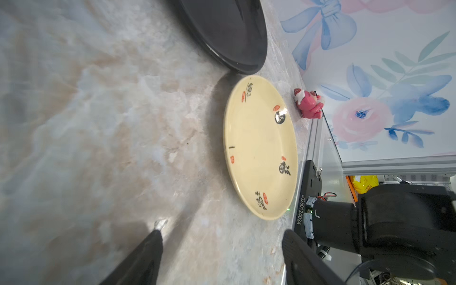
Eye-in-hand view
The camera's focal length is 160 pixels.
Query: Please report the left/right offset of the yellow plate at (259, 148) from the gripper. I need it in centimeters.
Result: 4.4 cm to the right.
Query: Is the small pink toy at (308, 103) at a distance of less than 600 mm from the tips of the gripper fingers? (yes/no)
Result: Yes.
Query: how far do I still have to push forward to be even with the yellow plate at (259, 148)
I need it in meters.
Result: Roughly 0.117 m.
